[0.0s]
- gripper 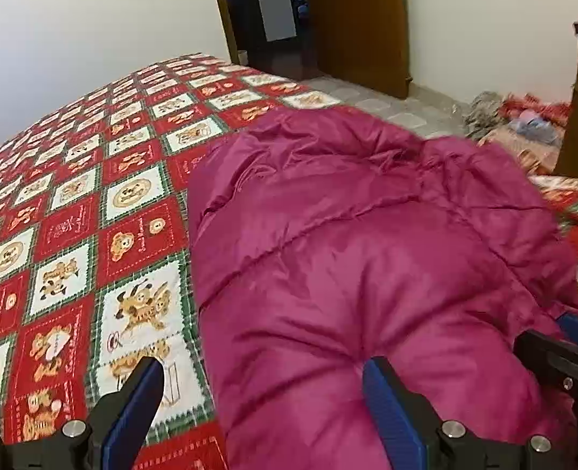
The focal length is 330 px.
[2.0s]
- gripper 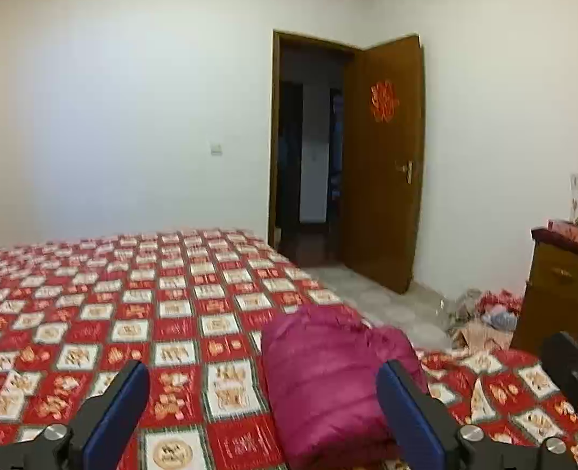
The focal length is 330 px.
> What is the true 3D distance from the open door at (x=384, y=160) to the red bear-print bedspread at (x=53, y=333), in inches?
97.6
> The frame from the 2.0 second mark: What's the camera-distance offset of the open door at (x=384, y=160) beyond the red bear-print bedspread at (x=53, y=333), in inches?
78.0
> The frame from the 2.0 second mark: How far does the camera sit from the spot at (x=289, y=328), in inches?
21.2
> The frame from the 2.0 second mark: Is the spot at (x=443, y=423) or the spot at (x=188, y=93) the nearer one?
spot at (x=443, y=423)
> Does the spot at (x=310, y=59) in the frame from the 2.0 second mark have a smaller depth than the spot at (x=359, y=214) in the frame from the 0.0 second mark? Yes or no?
no
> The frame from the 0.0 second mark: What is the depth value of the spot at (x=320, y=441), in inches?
3.7
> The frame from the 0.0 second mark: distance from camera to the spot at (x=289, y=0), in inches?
128.6
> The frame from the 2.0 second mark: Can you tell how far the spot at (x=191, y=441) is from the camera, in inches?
14.1
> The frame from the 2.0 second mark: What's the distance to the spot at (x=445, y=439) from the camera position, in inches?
2.5
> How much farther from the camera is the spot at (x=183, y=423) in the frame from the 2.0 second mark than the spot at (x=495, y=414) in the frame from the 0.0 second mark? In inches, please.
12.1
